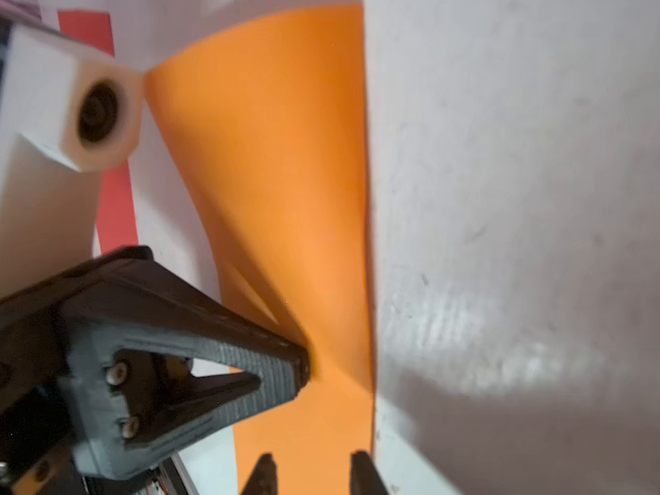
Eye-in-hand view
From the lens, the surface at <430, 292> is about 8 centimetres away.
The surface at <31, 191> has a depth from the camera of 11 centimetres.
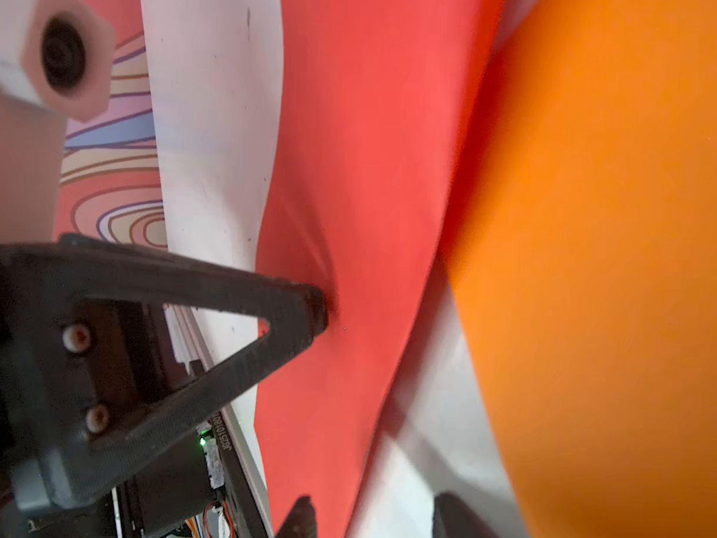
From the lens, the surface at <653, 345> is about 5 centimetres away.
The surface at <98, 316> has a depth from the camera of 12 centimetres.
